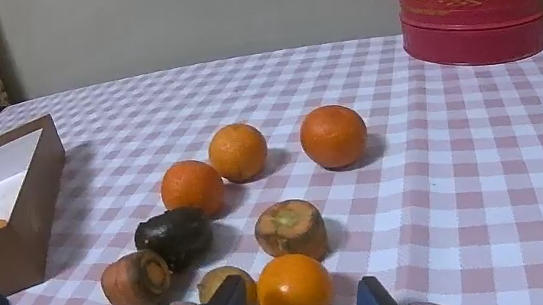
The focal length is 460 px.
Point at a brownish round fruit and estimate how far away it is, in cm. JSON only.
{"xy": [334, 133], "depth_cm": 27.7}
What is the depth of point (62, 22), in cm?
64.4
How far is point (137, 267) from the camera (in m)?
0.20
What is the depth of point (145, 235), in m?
0.23
